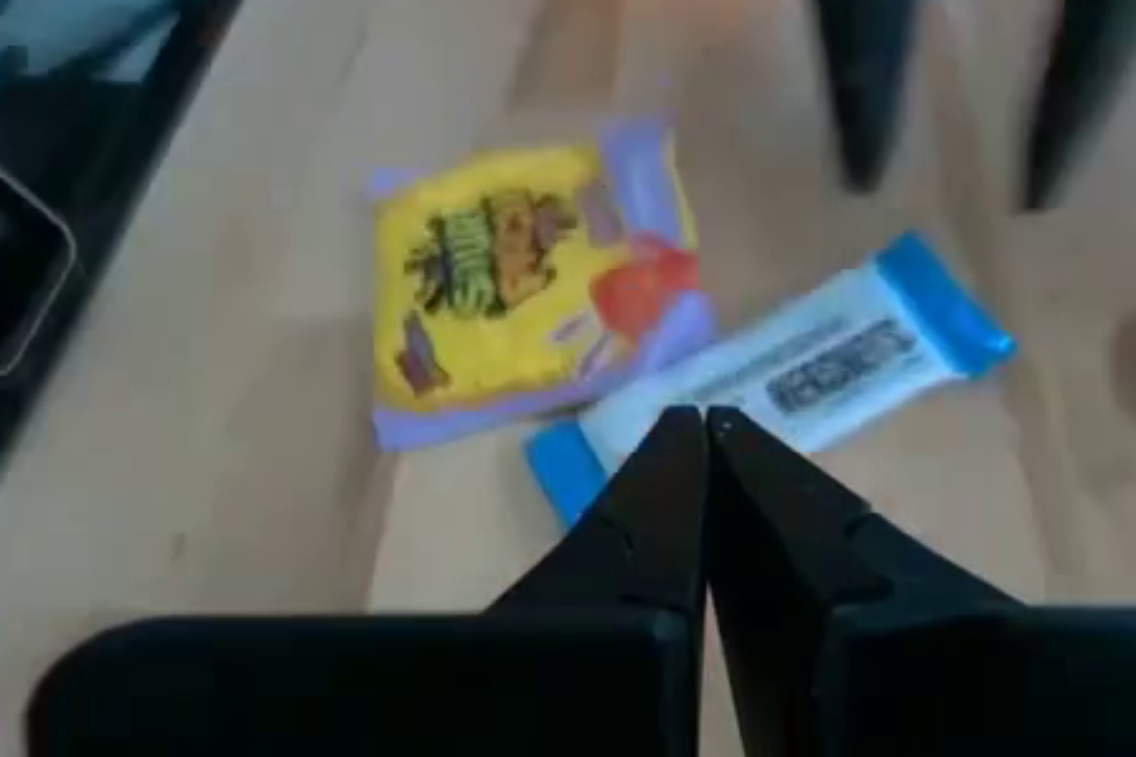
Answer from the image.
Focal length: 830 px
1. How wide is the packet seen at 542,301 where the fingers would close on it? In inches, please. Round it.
3 inches
